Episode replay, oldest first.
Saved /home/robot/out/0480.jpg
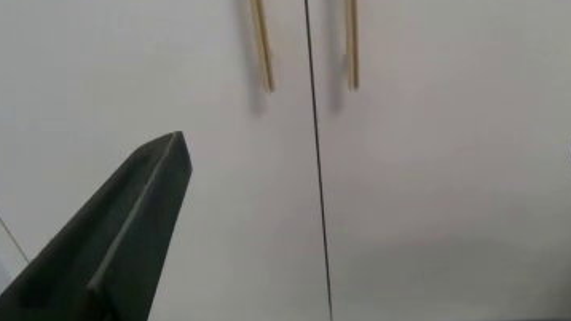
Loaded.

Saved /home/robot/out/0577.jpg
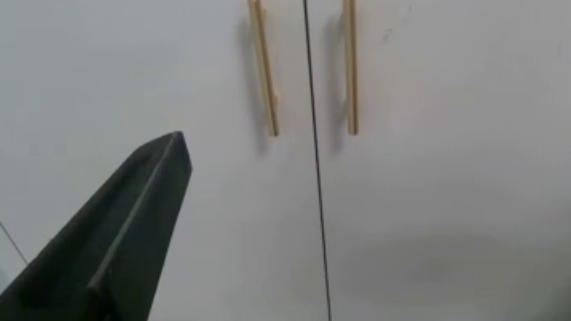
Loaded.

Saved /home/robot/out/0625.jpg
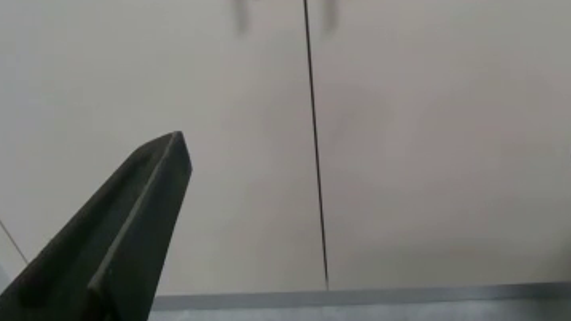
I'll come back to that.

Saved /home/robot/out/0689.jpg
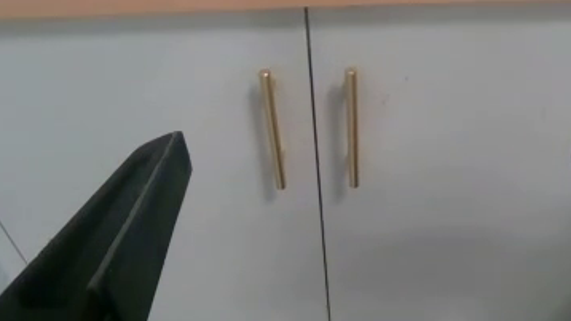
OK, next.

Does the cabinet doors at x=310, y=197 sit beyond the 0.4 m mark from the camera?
yes
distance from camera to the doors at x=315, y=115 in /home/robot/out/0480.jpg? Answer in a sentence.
The camera is 0.537 m from the doors at x=315, y=115 in /home/robot/out/0480.jpg.
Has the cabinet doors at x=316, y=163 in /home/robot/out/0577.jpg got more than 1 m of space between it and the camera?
no
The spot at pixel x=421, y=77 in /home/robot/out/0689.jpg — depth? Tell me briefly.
Around 0.492 m.
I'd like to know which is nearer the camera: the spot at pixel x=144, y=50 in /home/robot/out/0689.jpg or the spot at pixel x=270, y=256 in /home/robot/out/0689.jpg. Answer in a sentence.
The spot at pixel x=144, y=50 in /home/robot/out/0689.jpg is the nearer one.
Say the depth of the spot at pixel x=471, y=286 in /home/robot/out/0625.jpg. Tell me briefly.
Roughly 0.750 m from the viewpoint.
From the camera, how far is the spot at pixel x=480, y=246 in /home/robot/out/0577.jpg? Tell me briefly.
0.660 m or so.
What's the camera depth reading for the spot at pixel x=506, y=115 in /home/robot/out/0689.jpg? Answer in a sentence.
Its depth is about 0.520 m.
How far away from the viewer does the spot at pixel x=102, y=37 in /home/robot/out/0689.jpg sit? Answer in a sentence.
I'd say 0.479 m.
